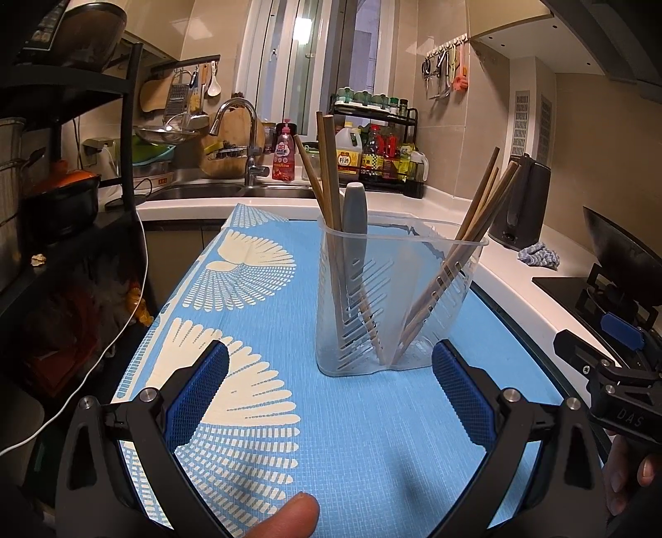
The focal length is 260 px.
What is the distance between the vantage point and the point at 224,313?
0.301 meters

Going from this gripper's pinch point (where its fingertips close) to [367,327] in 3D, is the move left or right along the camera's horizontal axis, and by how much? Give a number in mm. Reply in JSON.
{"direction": "right", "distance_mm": 33}

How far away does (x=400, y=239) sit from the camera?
0.600ft

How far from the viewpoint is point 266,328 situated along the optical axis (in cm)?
29.2

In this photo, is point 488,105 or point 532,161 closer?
point 532,161

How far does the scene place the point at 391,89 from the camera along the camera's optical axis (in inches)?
40.50

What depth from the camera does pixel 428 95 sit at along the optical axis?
87.2 centimetres

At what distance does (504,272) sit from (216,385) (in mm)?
473

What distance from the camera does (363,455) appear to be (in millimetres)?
164

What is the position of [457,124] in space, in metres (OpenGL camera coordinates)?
(0.455, 0.522, -0.726)

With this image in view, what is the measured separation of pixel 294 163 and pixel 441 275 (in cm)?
99.4

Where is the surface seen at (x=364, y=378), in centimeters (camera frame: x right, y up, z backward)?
(3.4, -11.2, -24.3)

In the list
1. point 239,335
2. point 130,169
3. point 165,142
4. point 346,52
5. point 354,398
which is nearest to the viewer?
point 354,398

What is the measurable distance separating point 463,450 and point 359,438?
0.320 feet

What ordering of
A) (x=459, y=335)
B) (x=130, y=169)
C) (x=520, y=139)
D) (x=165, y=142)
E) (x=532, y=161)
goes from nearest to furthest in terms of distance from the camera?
(x=459, y=335)
(x=532, y=161)
(x=130, y=169)
(x=520, y=139)
(x=165, y=142)

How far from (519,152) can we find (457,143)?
0.250 meters

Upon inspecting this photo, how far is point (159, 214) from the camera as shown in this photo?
0.581 m

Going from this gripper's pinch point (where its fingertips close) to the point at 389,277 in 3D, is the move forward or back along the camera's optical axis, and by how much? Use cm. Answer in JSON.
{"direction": "forward", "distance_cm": 6.8}

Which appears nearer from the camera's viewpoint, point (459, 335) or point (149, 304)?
point (459, 335)

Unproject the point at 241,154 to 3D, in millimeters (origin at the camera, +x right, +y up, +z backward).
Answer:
(-368, 469, -918)

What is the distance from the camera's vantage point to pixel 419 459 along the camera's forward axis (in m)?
0.157

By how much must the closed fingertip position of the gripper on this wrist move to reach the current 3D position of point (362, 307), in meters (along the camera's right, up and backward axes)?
(0.026, 0.003, -0.080)

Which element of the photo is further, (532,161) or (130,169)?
(130,169)

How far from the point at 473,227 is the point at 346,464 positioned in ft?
0.708

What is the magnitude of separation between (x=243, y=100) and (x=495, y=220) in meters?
0.953

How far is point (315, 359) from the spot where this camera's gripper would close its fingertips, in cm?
14.5

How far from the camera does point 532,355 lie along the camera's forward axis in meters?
0.267
